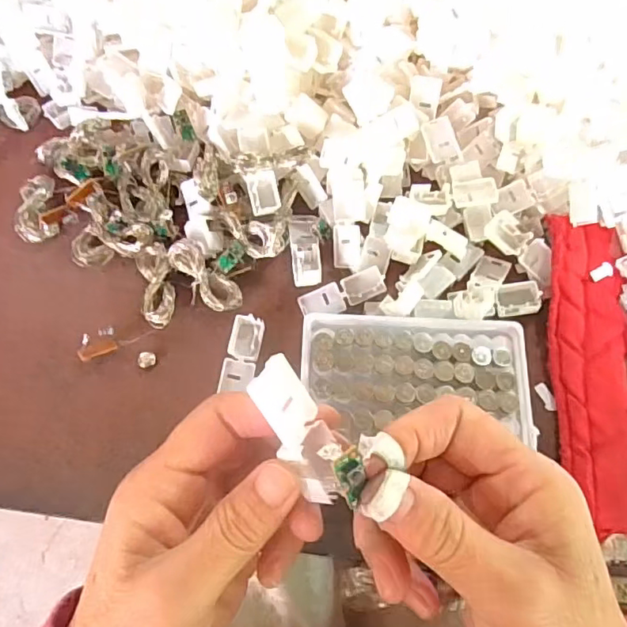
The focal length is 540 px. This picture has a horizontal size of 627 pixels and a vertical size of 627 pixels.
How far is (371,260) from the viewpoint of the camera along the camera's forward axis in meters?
0.358

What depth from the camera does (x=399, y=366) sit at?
31.1cm

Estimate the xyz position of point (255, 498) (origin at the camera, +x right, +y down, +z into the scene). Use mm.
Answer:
(-20, 64, 189)

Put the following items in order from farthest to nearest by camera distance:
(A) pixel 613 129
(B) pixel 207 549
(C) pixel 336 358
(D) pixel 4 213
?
(D) pixel 4 213, (A) pixel 613 129, (C) pixel 336 358, (B) pixel 207 549

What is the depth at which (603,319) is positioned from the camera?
33.8 cm

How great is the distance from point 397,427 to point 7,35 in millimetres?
415

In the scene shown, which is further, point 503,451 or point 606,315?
point 606,315

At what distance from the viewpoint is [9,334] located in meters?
0.345

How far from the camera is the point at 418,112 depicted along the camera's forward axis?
1.191ft

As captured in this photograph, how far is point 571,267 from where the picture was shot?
0.341 metres

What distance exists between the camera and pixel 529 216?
0.361m

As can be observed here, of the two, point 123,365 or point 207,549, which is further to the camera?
point 123,365

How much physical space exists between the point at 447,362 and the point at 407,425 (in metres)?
0.131

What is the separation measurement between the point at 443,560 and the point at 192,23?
0.362 m

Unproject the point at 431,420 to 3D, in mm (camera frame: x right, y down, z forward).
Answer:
(42, 38, 192)

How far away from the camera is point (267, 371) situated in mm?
184

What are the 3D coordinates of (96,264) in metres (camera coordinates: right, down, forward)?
(-0.147, -0.033, 0.365)

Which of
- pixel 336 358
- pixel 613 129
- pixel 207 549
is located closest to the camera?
pixel 207 549

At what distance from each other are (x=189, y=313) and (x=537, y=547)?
24.2cm

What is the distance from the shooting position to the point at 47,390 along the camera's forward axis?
33.0 centimetres

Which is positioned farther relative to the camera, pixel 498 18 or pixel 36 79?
pixel 36 79

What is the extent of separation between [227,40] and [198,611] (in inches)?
13.43

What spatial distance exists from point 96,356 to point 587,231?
0.325m
